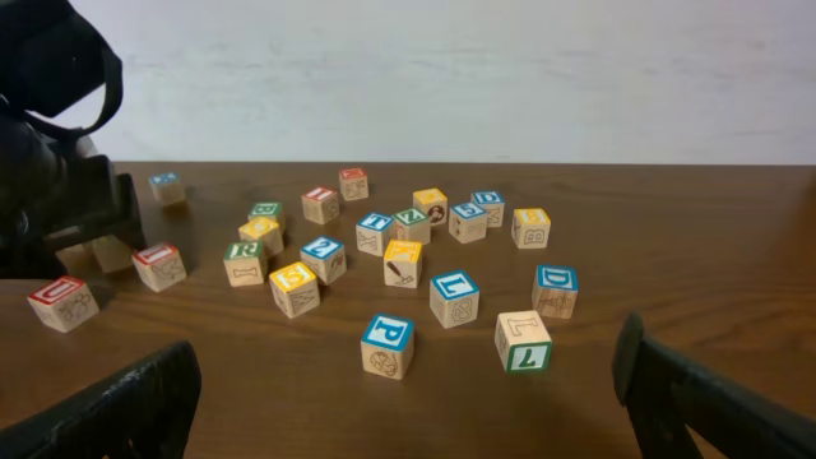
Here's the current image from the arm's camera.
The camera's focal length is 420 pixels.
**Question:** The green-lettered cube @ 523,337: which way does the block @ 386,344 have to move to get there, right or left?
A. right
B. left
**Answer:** A

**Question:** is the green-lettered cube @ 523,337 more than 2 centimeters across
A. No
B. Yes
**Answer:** B

